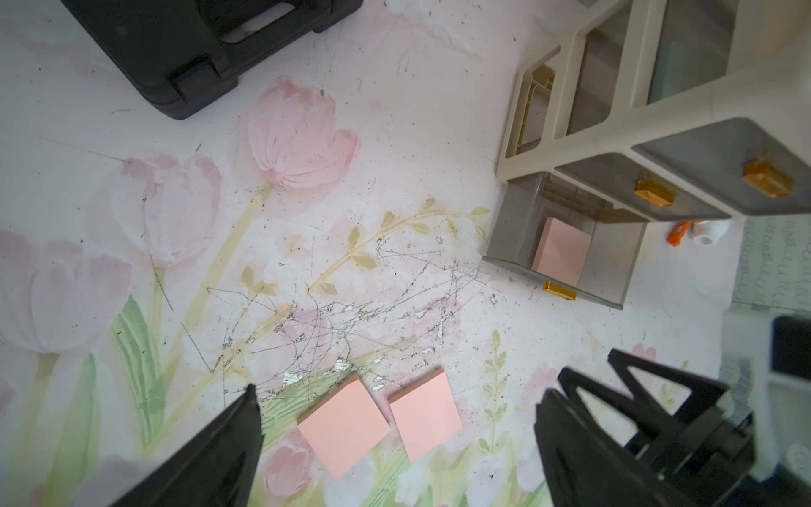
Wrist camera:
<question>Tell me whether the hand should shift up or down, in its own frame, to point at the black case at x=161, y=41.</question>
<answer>up</answer>
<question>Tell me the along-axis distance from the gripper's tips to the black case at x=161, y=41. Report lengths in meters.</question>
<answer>0.188 meters</answer>
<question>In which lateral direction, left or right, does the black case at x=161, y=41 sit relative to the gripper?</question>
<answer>left</answer>
